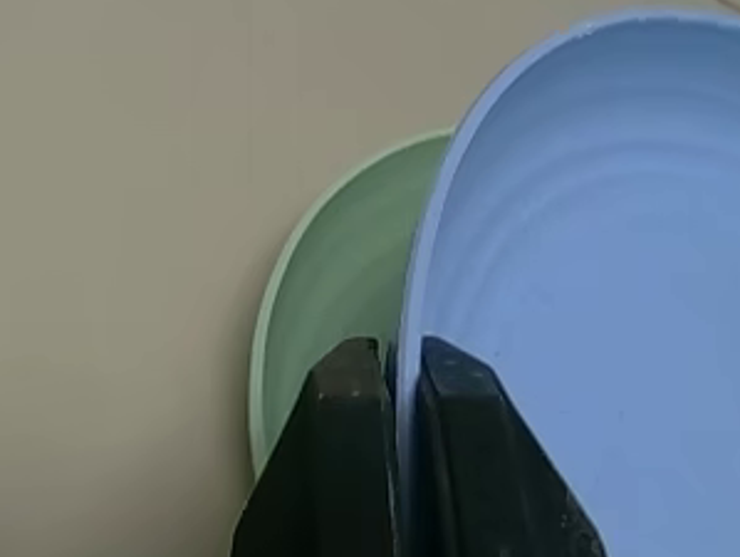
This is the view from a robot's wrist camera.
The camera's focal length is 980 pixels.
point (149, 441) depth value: 0.182m
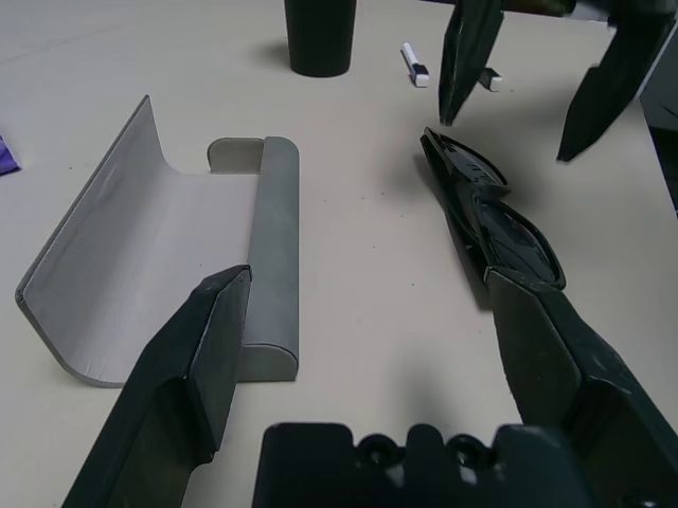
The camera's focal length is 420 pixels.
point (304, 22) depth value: 0.366m
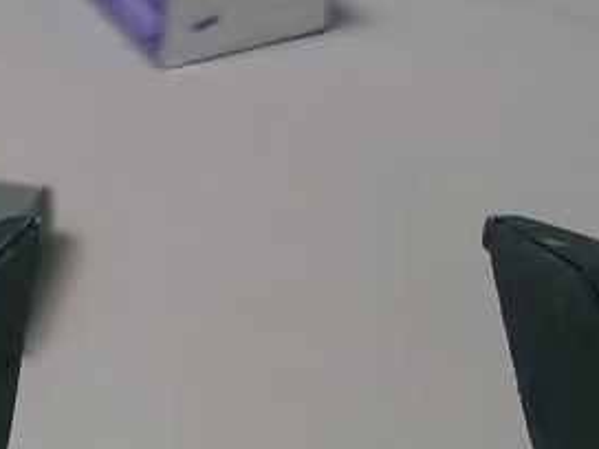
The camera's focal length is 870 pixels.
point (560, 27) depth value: 0.463m
